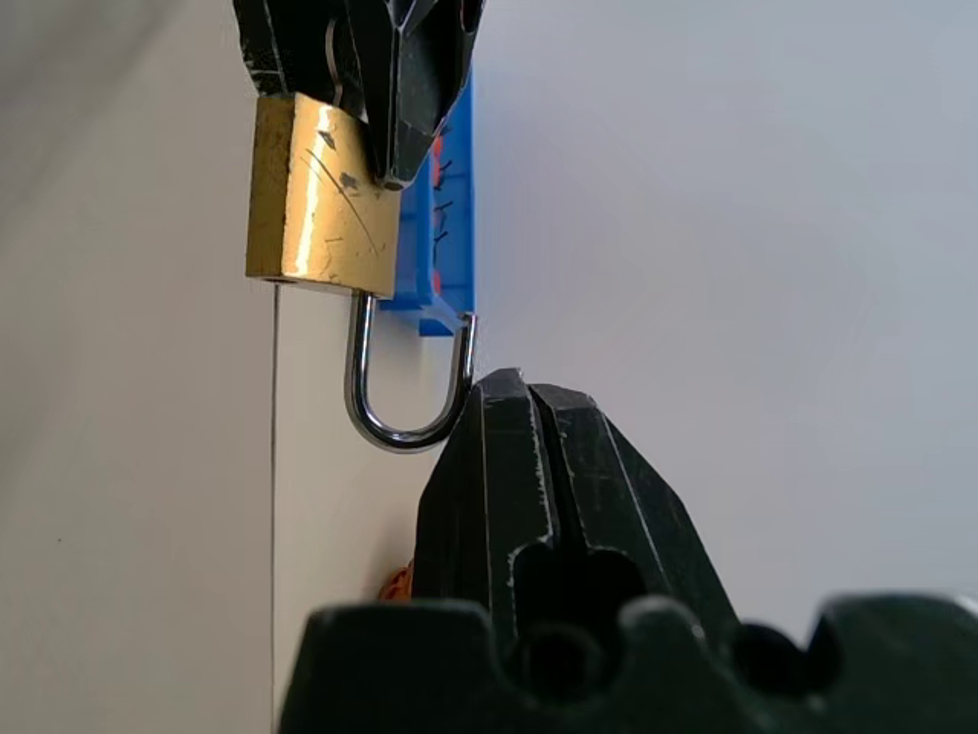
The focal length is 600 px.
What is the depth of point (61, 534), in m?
0.185
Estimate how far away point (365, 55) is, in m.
0.095
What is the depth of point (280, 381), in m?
0.333
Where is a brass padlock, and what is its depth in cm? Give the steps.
Pixel: (321, 220)
Opposite edges: (319, 285), (331, 107)
Size in the image = √((331 - 319)² + (285 - 107)²) = 178 px
Real size ≈ 2.6 cm
Depth = focal length × real size / size in the image = 600 × 2.6 / 178 = 8.8 cm
